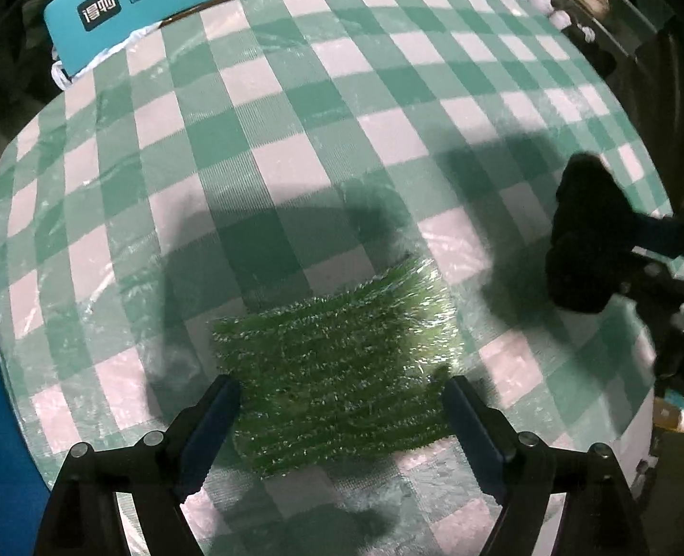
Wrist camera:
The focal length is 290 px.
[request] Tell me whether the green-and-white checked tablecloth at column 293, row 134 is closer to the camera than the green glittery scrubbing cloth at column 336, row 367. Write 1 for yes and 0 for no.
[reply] 0
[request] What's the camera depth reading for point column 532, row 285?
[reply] Approximately 5.5 in
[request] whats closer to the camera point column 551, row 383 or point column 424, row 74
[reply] Point column 551, row 383
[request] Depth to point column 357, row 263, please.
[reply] Approximately 5.3 in
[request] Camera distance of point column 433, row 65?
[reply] Approximately 6.2 in
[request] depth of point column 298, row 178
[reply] Approximately 5.4 in
